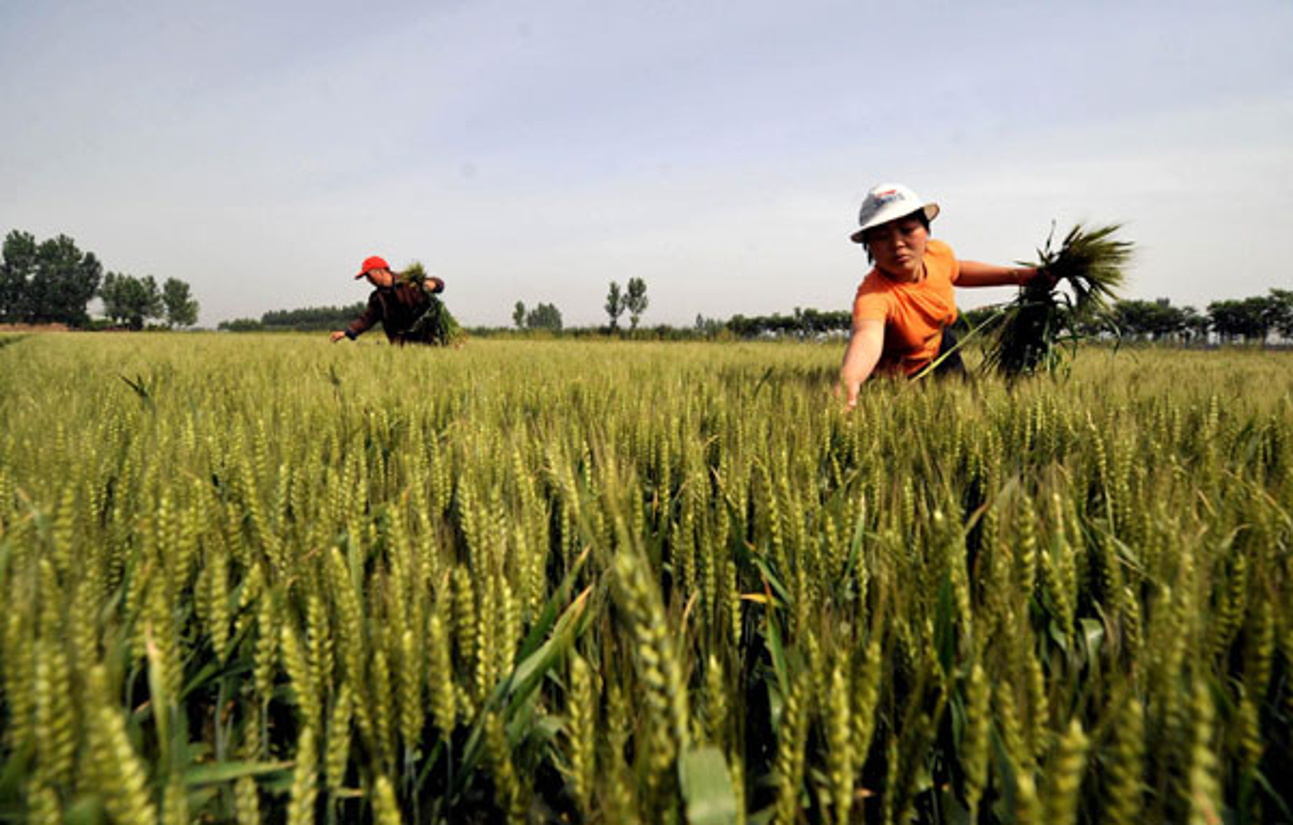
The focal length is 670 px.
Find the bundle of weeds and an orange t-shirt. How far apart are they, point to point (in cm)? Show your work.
Bundle of weeds: pixel (1057, 309), depth: about 220.7 cm
Orange t-shirt: pixel (910, 311), depth: about 224.1 cm
Difference across the image: about 46.7 cm
Depth difference = 224.1 - 220.7 = 3.4 cm
Total distance = sqrt(difference across the image^2 + depth difference^2) = sqrt(46.7^2 + 3.4^2) = 46.8 cm
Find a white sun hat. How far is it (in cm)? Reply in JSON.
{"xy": [891, 207], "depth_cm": 202.6}
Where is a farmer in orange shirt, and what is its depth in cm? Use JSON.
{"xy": [908, 289], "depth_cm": 225.9}
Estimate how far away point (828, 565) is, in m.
0.91
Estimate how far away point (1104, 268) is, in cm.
210.9
